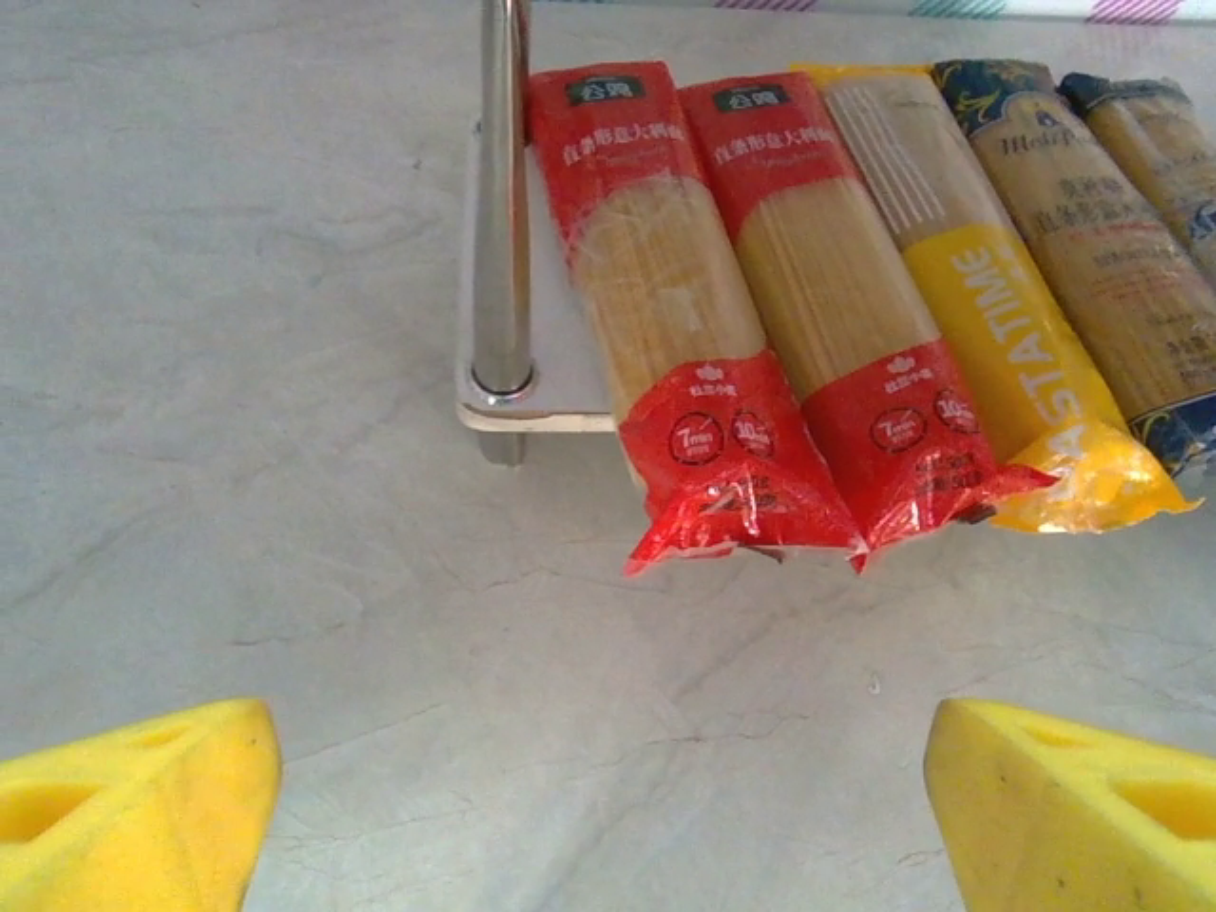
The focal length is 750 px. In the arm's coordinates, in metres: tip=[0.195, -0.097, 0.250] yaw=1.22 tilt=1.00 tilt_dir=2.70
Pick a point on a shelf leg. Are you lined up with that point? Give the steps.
Shelf leg: pixel (502, 190)
Going straight down, the gripper lands at: (523, 853)
Error right in the image ≈ -0.020 m
Error up in the image ≈ 0.165 m
Image right, in the arm's axes = (cos(yaw), sin(yaw)) = (cos(1.22), sin(1.22)) = (0.344, 0.939)
Image up, in the arm's axes = (-sin(yaw), cos(yaw)) = (-0.939, 0.344)
Move = error right × image right + error up × image up = -0.020 × (0.344, 0.939) + 0.165 × (-0.939, 0.344) = (-0.162, 0.038) m
New position = tip + move = (0.195, -0.097) + (-0.162, 0.038) = (0.033, -0.059) m
Length of the move = √((-0.162)² + 0.038²) = 0.166 m
Lined up (within 0.02 m)? 0.166 ≥ 0.02, so no
